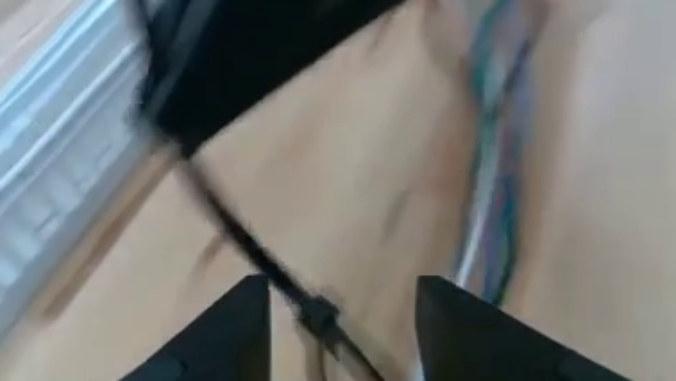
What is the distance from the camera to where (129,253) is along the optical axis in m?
0.251

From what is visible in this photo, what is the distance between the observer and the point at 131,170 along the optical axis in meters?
0.289

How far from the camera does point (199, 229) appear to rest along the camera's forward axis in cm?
25.1

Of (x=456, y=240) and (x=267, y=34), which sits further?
(x=456, y=240)

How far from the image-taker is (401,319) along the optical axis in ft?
0.655

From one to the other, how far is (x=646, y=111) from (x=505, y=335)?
0.195 meters

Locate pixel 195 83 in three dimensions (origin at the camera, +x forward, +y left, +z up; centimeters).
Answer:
(11.3, 2.8, 2.1)

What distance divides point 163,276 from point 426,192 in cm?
11.4

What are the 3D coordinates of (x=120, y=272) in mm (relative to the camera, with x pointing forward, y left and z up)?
(244, 94, -36)

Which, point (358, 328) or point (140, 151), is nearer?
point (358, 328)

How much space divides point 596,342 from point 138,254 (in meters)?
0.180

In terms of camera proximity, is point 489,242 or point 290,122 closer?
point 489,242

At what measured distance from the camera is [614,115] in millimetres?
243

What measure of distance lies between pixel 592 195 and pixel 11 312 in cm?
23.8

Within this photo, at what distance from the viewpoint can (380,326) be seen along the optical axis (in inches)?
7.86

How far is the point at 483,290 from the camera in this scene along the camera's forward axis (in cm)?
20.0

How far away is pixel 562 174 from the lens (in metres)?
0.227
